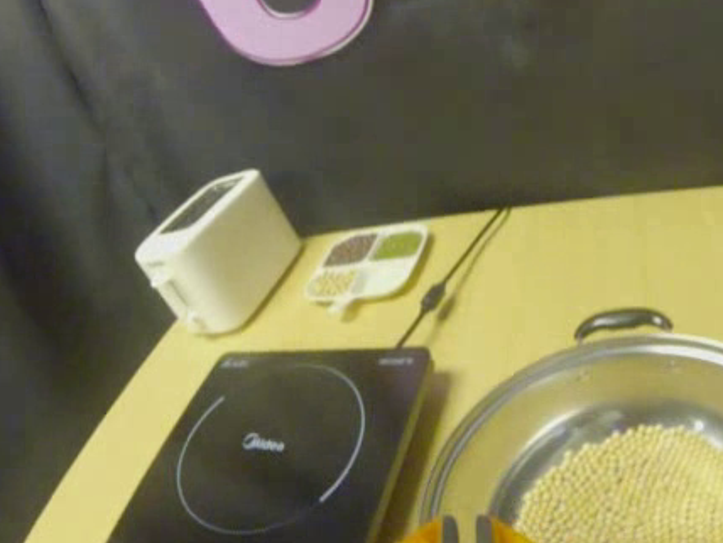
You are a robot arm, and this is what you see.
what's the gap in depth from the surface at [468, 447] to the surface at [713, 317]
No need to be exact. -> 9 centimetres
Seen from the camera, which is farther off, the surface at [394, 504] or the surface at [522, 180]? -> The surface at [522, 180]
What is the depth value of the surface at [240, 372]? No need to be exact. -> 52 centimetres
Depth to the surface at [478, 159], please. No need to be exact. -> 68 centimetres
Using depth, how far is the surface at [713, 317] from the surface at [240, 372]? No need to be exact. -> 46 centimetres
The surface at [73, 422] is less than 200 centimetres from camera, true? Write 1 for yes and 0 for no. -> 1
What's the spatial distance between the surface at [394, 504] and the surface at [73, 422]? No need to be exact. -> 70 centimetres
